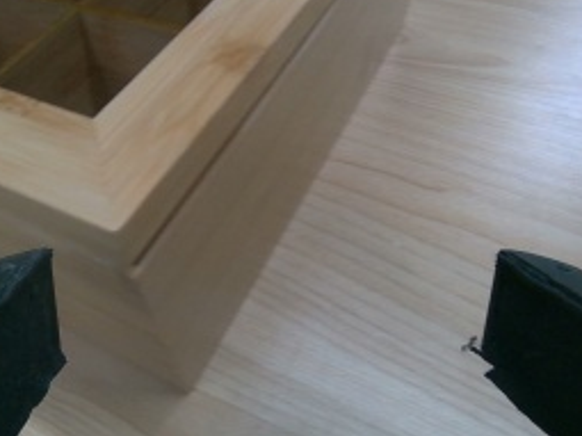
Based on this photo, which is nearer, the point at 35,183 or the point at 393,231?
the point at 35,183

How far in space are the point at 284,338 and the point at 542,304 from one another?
103mm

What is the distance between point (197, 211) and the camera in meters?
0.12

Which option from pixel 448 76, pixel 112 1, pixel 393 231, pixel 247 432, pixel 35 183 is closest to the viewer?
pixel 35 183

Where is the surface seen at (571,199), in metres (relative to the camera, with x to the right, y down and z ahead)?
(0.109, -0.007, 0.209)

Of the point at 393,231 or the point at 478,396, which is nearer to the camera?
the point at 478,396

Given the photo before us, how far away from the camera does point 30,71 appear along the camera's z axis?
0.15m

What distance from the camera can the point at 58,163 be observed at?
0.11 meters

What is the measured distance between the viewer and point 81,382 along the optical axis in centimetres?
16.0

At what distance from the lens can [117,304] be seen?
0.12 meters

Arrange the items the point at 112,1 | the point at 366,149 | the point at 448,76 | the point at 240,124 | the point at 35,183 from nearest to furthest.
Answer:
1. the point at 35,183
2. the point at 240,124
3. the point at 112,1
4. the point at 366,149
5. the point at 448,76

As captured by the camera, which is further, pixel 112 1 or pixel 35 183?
pixel 112 1

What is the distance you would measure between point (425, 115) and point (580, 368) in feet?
0.59

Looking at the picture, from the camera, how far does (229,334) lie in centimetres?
17.2

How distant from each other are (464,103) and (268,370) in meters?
0.16

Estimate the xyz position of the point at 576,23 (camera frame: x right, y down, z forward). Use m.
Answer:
(0.147, -0.101, 0.282)

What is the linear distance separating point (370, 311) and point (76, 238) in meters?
0.11

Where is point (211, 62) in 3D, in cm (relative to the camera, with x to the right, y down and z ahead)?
(-2.1, -3.9, 12.6)

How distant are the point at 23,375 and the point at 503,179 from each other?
0.20 m

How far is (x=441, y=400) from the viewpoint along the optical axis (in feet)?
0.52

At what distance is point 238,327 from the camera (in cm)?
17.3

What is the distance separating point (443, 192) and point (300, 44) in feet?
0.31

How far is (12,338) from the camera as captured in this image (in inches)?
2.68
